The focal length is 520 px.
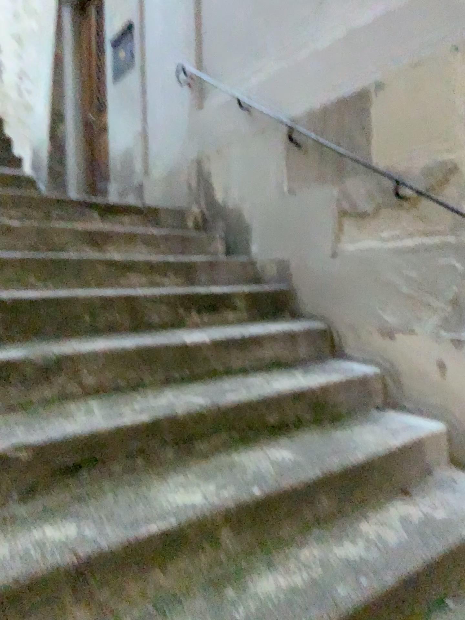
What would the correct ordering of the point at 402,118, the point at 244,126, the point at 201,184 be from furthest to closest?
1. the point at 201,184
2. the point at 244,126
3. the point at 402,118

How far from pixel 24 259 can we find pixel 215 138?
149 centimetres

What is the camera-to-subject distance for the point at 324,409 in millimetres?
1953

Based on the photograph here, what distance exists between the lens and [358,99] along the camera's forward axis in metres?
2.21

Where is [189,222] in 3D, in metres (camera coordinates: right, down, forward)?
(-0.26, -0.49, 3.18)

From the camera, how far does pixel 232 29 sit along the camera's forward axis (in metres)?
3.13

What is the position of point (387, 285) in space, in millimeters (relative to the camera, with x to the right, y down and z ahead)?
(641, -72, 2127)

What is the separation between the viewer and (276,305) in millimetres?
2676

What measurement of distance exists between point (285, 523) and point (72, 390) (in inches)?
29.4

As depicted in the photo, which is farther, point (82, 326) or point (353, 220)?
point (353, 220)

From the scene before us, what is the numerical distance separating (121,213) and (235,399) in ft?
5.73

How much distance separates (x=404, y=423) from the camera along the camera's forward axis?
6.38 feet

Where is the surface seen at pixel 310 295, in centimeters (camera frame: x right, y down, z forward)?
(38, -4, 252)

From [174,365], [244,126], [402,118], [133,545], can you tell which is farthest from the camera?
[244,126]

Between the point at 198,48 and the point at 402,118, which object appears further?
the point at 198,48

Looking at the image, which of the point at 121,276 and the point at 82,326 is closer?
the point at 82,326

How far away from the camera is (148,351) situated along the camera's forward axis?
6.24 feet

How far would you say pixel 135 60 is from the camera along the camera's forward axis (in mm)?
4195

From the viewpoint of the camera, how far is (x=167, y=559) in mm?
1209

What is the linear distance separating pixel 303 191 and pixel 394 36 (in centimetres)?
75

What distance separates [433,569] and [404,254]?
3.72ft

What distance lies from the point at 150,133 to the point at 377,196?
2251 millimetres

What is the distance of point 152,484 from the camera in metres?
1.35
